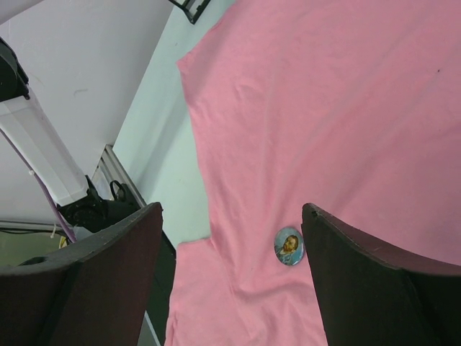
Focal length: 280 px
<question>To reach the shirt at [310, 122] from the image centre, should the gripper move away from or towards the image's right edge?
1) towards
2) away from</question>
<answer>1)</answer>
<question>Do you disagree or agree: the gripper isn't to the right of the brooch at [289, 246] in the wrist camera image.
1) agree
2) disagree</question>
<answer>1)</answer>
